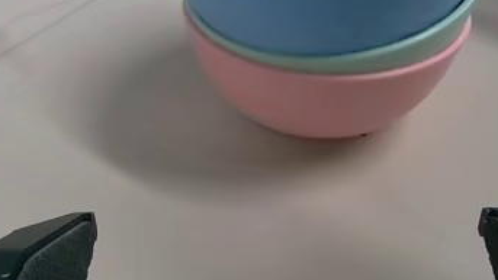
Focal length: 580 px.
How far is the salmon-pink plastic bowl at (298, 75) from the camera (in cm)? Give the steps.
True size: about 10.6 cm
Endpoints: (204, 72), (439, 80)
Size in the image = sqrt((439 - 204)^2 + (80 - 72)^2) = 235 px
Distance = focal length * true size / size in the image = 580 * 10.6 / 235 = 26.2 cm
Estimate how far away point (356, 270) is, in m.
0.234
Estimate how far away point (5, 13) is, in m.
0.396
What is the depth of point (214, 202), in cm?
26.6
